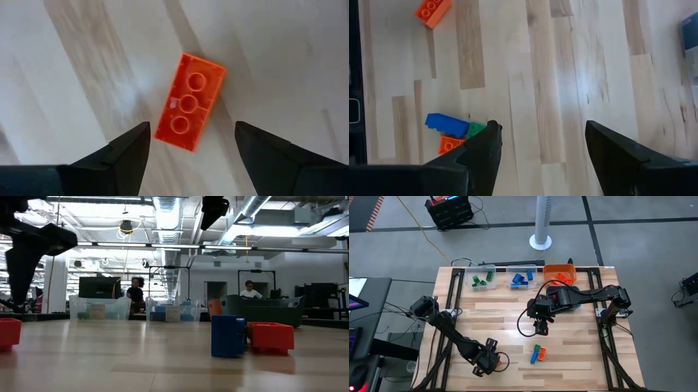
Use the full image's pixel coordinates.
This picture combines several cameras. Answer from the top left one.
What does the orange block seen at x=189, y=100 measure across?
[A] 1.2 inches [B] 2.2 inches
[A] 1.2 inches
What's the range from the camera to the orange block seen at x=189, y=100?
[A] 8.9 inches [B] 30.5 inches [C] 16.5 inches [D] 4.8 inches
[D] 4.8 inches
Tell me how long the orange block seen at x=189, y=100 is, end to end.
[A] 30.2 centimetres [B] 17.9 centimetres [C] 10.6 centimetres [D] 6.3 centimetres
[D] 6.3 centimetres
